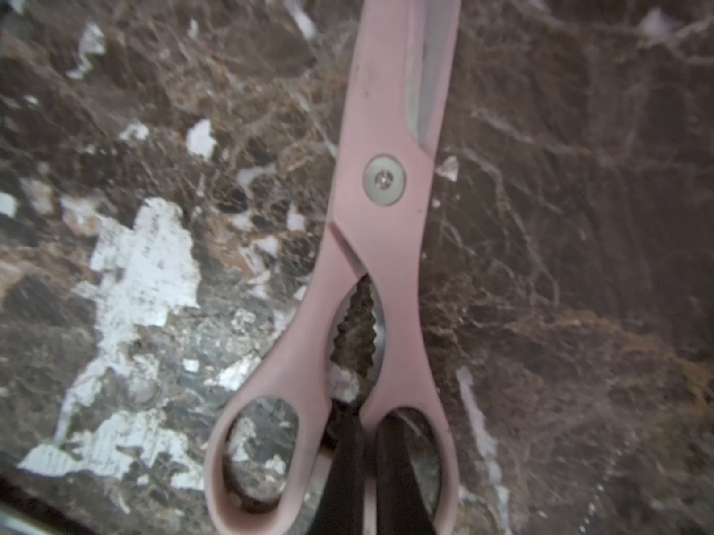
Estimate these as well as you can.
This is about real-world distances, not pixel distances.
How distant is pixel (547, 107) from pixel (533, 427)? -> 9.2 centimetres.
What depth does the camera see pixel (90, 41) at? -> 8.4 centimetres.
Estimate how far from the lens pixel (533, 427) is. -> 9.8 centimetres.
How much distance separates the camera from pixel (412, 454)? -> 10.1 centimetres.
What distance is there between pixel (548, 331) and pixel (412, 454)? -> 5.8 centimetres.
